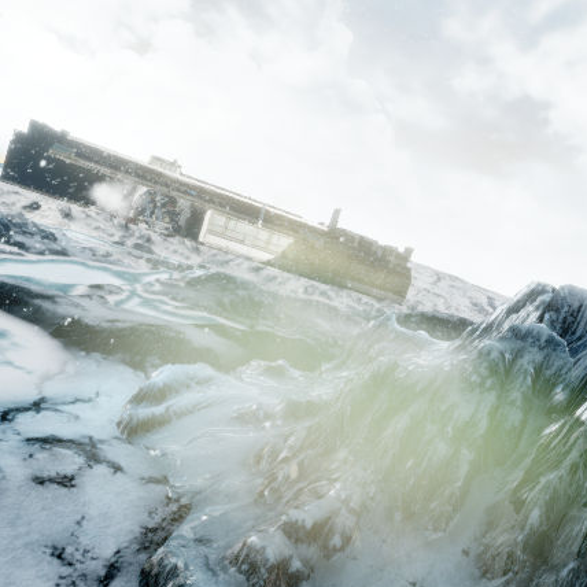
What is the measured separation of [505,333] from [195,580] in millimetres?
5238

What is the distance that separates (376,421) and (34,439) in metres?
5.30

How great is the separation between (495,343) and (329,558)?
371cm

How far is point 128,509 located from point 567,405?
6027 millimetres

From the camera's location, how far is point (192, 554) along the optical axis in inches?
207

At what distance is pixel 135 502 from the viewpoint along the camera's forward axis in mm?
6441

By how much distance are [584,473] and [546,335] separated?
8.52 feet

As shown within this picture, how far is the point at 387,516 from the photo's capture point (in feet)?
16.3

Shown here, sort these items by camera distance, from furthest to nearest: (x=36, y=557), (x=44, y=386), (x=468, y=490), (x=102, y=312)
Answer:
1. (x=102, y=312)
2. (x=44, y=386)
3. (x=36, y=557)
4. (x=468, y=490)

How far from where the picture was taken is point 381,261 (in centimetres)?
3910

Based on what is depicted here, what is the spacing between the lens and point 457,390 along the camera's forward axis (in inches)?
228

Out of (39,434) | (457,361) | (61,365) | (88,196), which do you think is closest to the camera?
(457,361)

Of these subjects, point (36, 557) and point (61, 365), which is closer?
point (36, 557)

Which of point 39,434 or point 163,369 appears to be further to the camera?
point 163,369

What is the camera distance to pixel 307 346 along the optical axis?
1493 cm

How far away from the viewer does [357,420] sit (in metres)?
6.11

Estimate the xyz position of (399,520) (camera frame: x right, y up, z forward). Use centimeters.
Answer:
(124, -262, 492)

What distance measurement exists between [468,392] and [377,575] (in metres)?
2.50

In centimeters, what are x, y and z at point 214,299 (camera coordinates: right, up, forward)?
(-341, -31, 2051)

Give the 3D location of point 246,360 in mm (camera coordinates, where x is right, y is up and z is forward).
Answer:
(-1355, -2058, 13757)

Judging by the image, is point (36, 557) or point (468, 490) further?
point (36, 557)

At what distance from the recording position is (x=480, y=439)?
16.8 ft

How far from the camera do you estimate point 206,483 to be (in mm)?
6989
